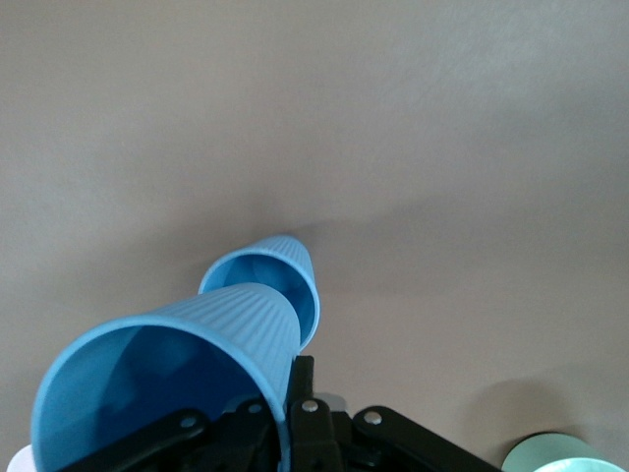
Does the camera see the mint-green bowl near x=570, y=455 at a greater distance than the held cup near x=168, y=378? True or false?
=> true
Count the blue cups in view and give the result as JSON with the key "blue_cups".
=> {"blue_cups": 2}
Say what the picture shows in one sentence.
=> A black gripper is at a blue cup, with another ribbed blue cup just beyond it and a mint-green container partly visible at the lower right, all against a plain greyish-beige surface.
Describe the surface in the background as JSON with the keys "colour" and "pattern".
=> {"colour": "greyish beige", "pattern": "plain"}
